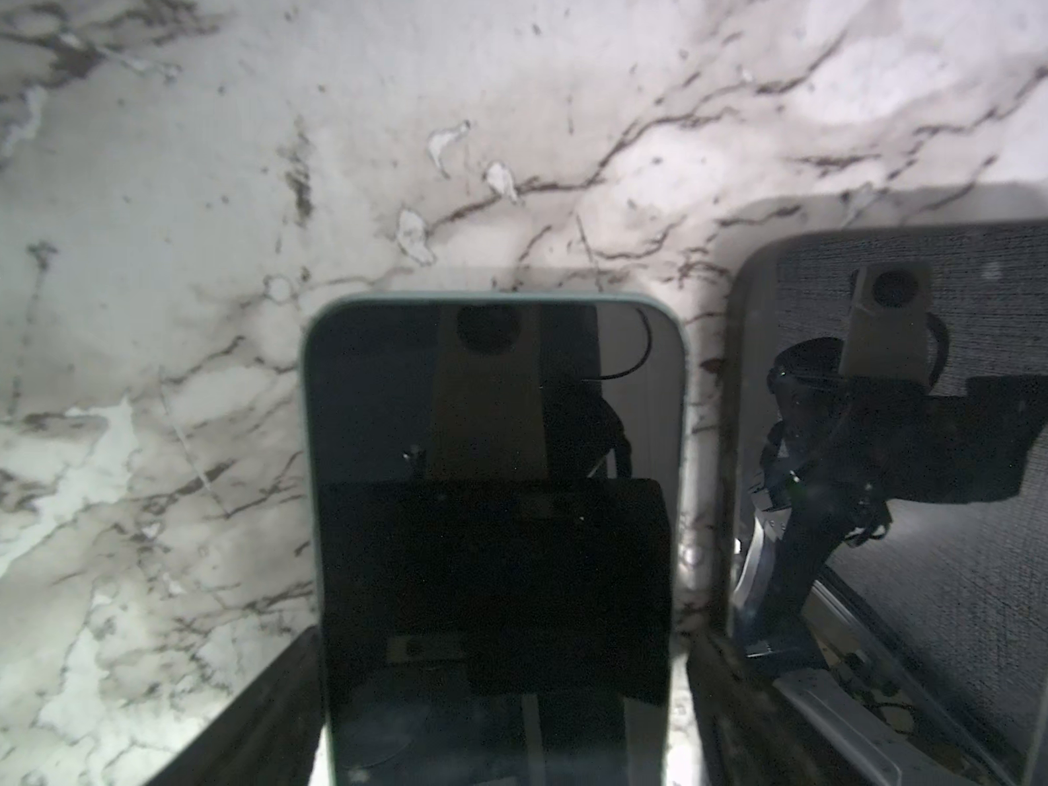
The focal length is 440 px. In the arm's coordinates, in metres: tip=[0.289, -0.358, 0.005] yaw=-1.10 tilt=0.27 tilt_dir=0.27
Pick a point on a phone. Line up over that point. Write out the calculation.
Phone: at (496, 415)
Going straight down, the gripper lands at: (505, 656)
Offset right in the image: about -0.001 m
Offset up in the image: about 0.048 m
Image right, in the arm's axes = (cos(yaw), sin(yaw)) = (cos(-1.10), sin(-1.10)) = (0.454, -0.891)
Image up, in the arm's axes = (-sin(yaw), cos(yaw)) = (0.891, 0.454)
Move = offset right * image right + offset up * image up = -0.001 * (0.454, -0.891) + 0.048 * (0.891, 0.454) = (0.042, 0.023) m
Target = tip + move = (0.289, -0.358) + (0.042, 0.023) = (0.331, -0.335) m
Distance to move = sqrt(0.042^2 + 0.023^2) = 0.048 m
Already lined up (within 0.02 m)? 0.048 >= 0.02, so no
